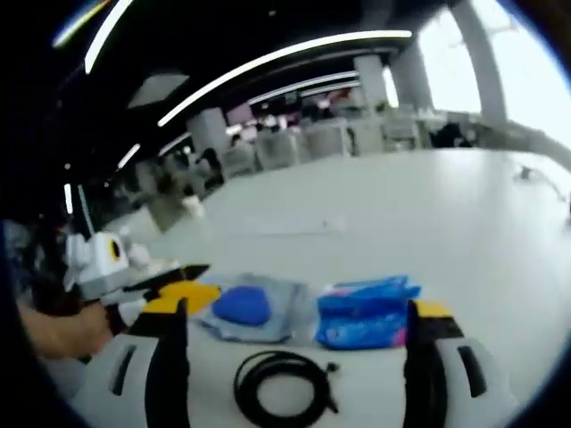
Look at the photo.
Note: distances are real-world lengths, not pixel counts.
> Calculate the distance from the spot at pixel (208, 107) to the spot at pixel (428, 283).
651.4 centimeters
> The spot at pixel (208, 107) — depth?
483.0 centimeters
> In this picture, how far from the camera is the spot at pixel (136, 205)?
432.8 centimeters
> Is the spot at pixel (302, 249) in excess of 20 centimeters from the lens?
yes
